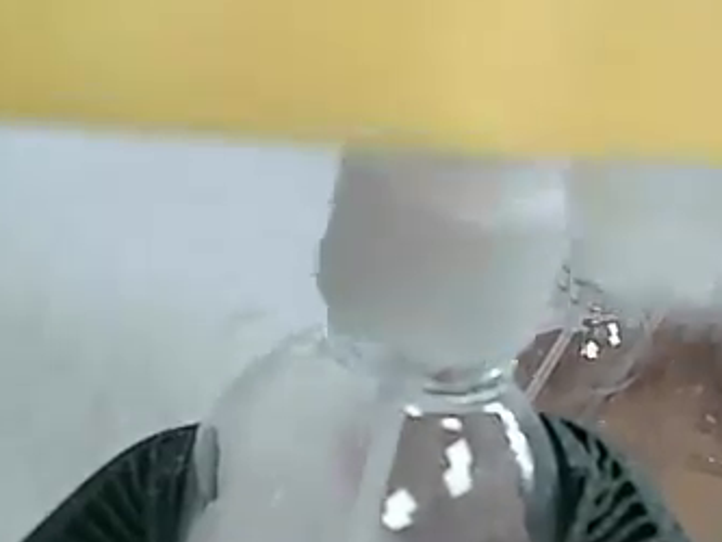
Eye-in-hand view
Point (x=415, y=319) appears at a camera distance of 9.8 centimeters.
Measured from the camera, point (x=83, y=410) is 33.8 centimeters away.
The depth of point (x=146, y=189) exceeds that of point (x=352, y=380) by 34.3 centimeters.
